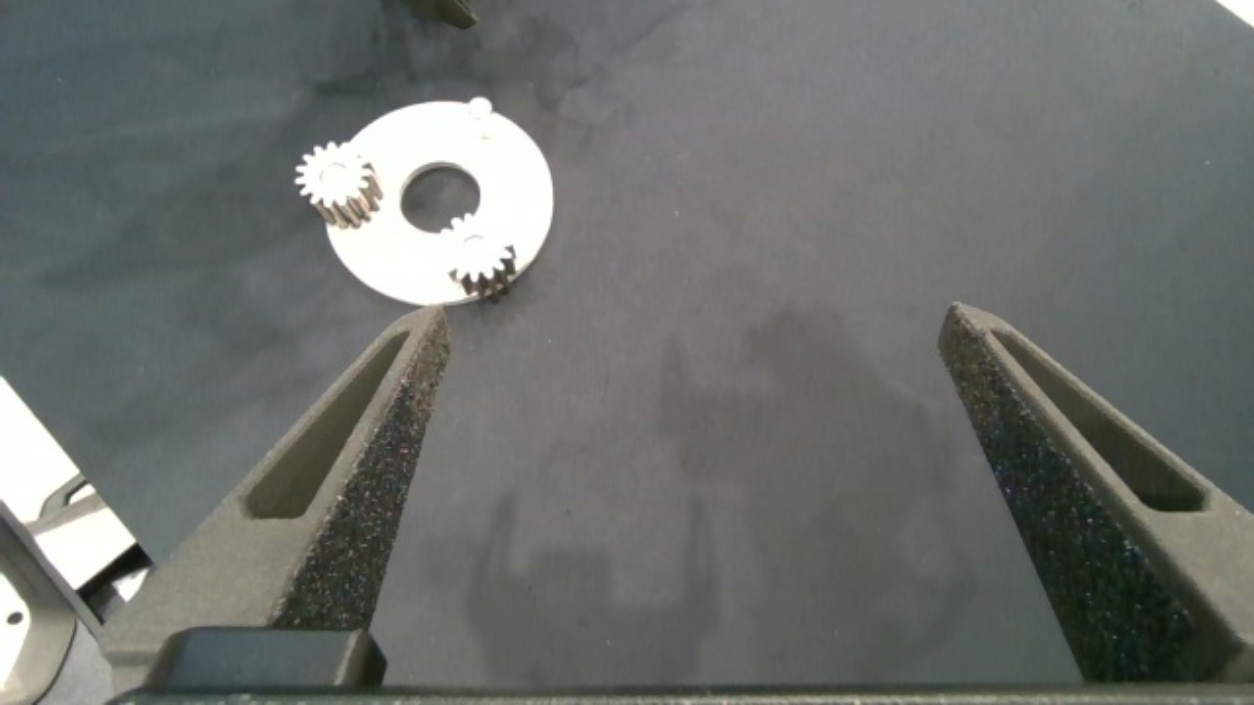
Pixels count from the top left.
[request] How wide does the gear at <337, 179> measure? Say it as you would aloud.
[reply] Forty-eight millimetres
